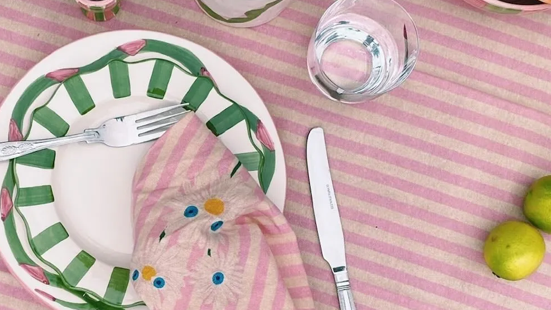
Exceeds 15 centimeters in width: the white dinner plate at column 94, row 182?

Yes

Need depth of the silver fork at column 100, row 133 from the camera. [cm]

92.4 centimeters

